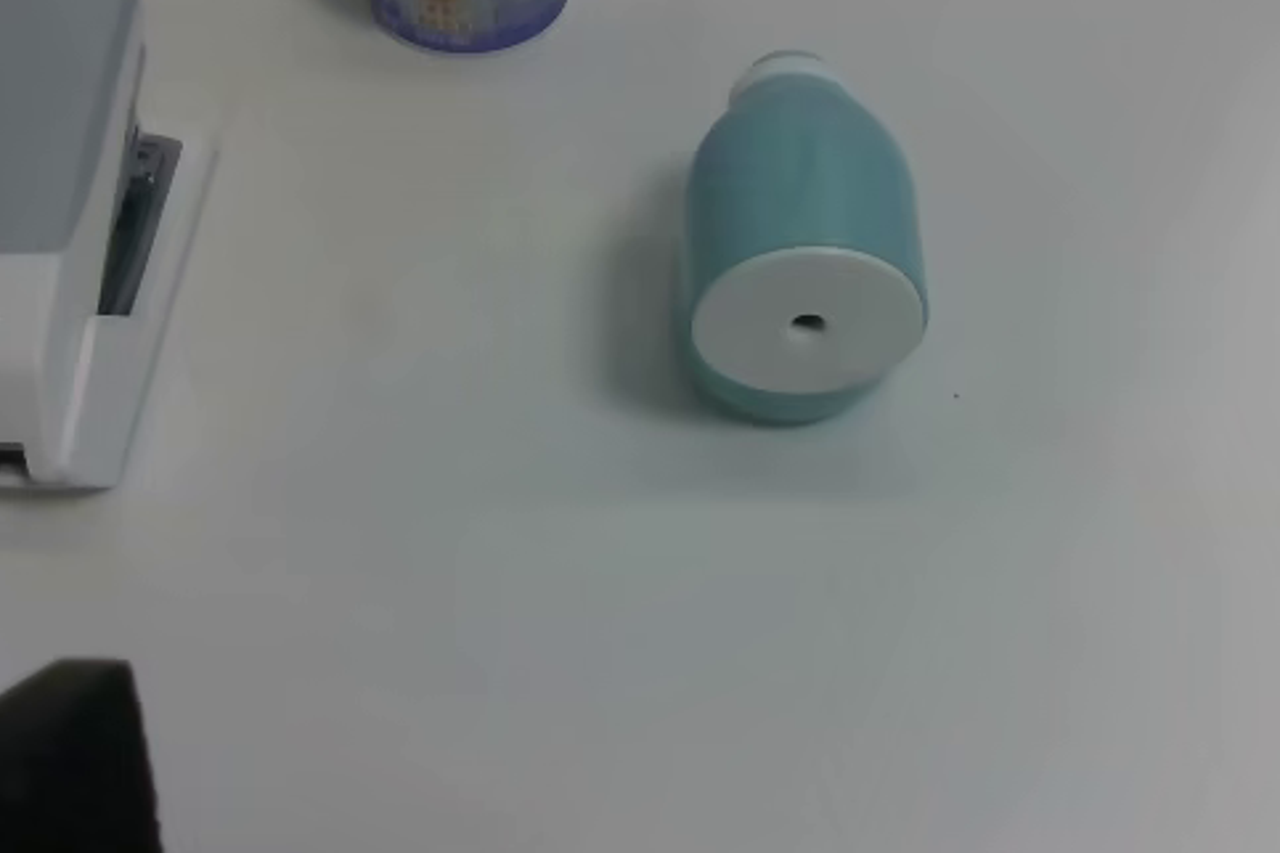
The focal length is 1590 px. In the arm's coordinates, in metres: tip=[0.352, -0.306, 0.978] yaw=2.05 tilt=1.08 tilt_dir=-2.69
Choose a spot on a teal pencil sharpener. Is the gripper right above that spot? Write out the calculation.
Teal pencil sharpener: pixel (801, 252)
Going straight down, the gripper lands: below the image
Offset right in the image ≈ 0.005 m
Offset up in the image ≈ 0.205 m
Image right, in the arm's axes = (cos(yaw), sin(yaw)) = (cos(2.05), sin(2.05)) = (-0.461, 0.887)
Image up, in the arm's axes = (-sin(yaw), cos(yaw)) = (-0.887, -0.461)
Move = offset right · image right + offset up · image up = 0.005 · (-0.461, 0.887) + 0.205 · (-0.887, -0.461) = (-0.184, -0.090) m
Target = tip + move = (0.352, -0.306) + (-0.184, -0.090) = (0.168, -0.396) m
Distance to move = √((-0.184)² + (-0.090)²) = 0.205 m
Lined up (within 0.02 m)? 0.205 ≥ 0.02, so no
